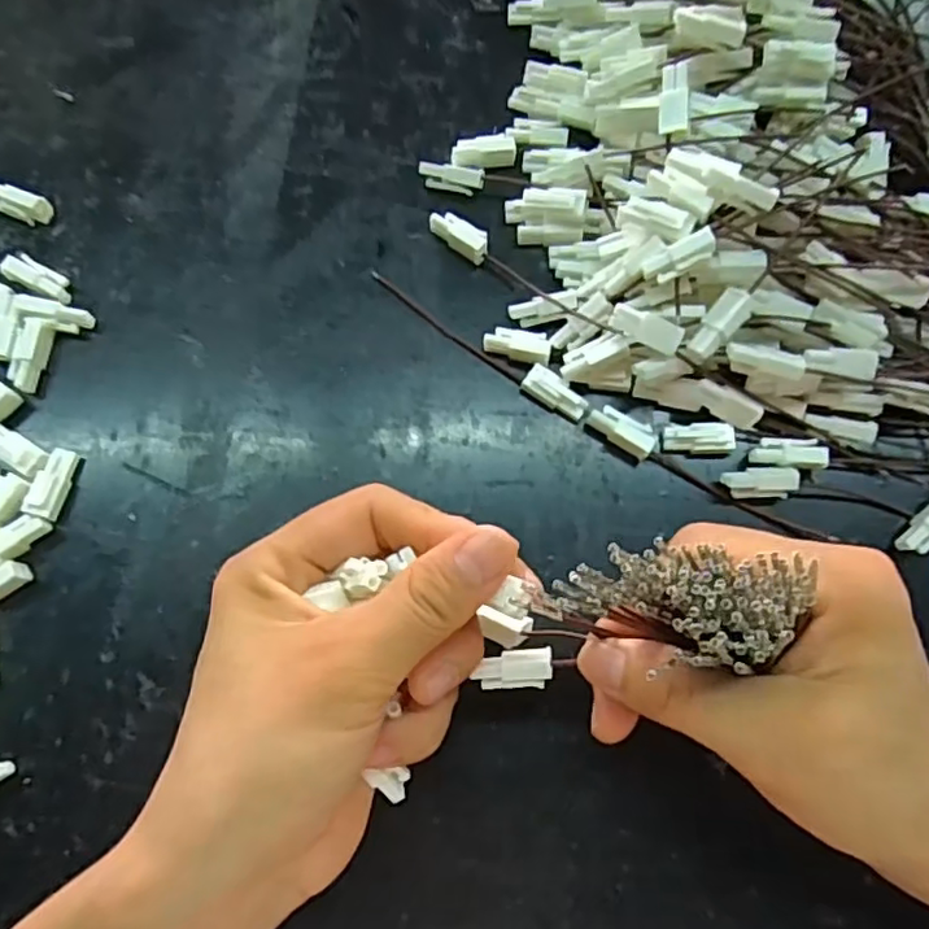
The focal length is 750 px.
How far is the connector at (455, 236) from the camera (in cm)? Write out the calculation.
Endpoints: (428, 219), (487, 253)
Real size ~ 2.7 cm
Size in pixels = sqrt((487 - 428)**2 + (253 - 219)**2) = 68 px
Depth = focal length * real size / size in pixels = 750 * 2.7 / 68 = 29.8 cm
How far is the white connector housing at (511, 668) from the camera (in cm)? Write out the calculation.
Endpoints: (470, 675), (553, 670)
Real size ~ 2.5 cm
Size in pixels = sqrt((553 - 470)**2 + (675 - 670)**2) = 83 px
Depth = focal length * real size / size in pixels = 750 * 2.5 / 83 = 22.6 cm
